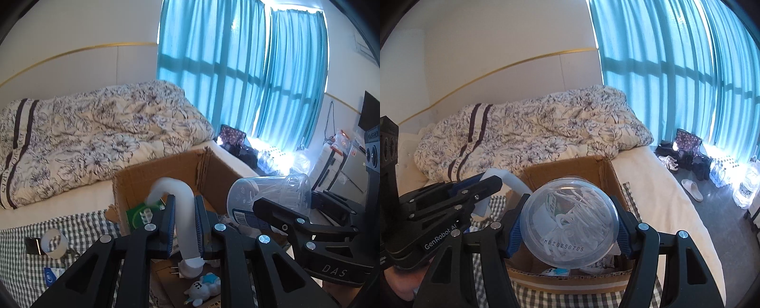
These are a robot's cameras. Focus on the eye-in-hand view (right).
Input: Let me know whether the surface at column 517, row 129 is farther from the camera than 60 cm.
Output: Yes
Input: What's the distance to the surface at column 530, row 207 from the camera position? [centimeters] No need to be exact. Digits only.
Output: 9
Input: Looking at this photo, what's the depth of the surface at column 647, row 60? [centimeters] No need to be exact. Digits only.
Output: 101
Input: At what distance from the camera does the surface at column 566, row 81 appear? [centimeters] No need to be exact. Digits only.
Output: 112
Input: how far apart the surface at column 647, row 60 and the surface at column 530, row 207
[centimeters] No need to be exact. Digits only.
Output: 154
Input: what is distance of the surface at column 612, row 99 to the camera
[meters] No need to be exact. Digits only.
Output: 0.72
